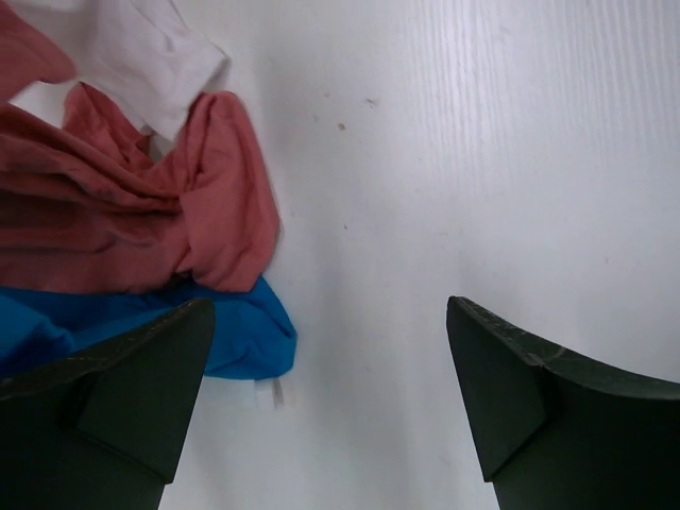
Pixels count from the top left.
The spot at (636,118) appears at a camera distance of 0.20 metres.
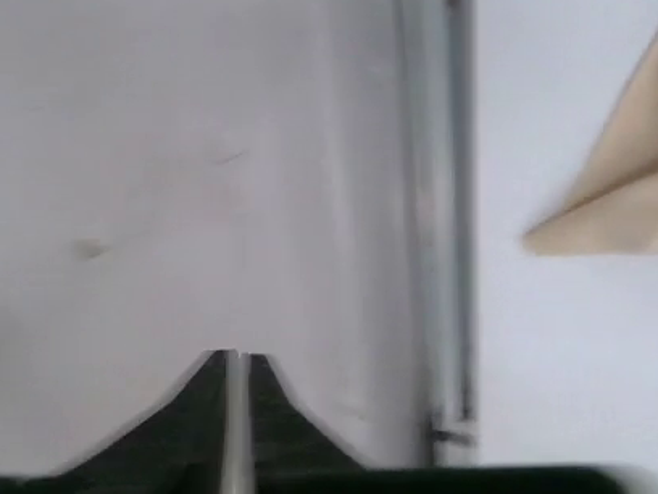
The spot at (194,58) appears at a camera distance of 0.32 metres.
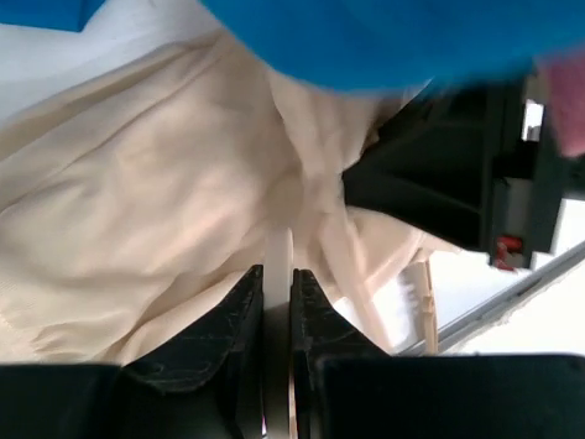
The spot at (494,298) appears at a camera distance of 0.39 metres.
